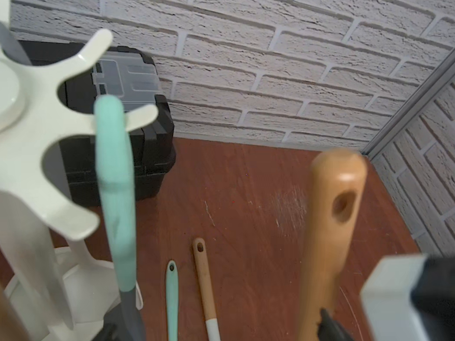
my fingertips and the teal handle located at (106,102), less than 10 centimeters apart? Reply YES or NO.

YES

